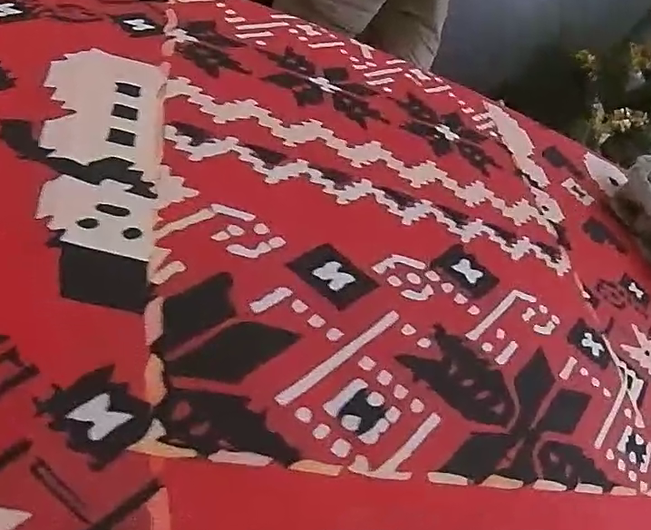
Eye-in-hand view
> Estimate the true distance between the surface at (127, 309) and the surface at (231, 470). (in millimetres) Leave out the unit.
56
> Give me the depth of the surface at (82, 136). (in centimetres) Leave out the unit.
23.3
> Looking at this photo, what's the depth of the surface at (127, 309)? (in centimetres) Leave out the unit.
19.1
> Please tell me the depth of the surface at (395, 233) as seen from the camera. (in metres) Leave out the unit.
0.286
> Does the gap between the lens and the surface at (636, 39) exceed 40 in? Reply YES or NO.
YES
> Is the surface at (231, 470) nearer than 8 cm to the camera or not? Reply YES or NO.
NO
